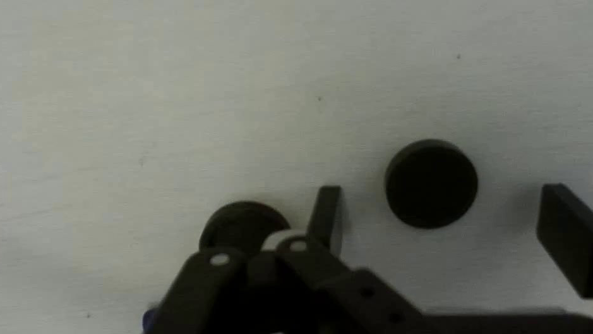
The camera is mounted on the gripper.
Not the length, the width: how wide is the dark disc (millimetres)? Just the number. 31
